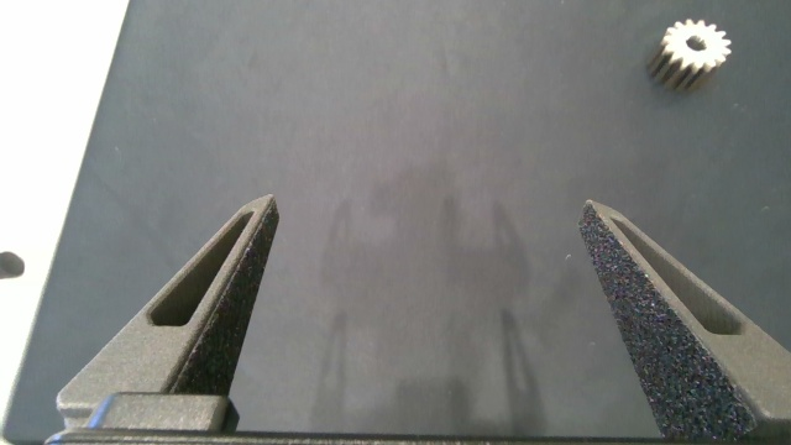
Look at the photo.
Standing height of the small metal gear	26 mm
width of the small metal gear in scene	39 mm
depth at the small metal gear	271 mm
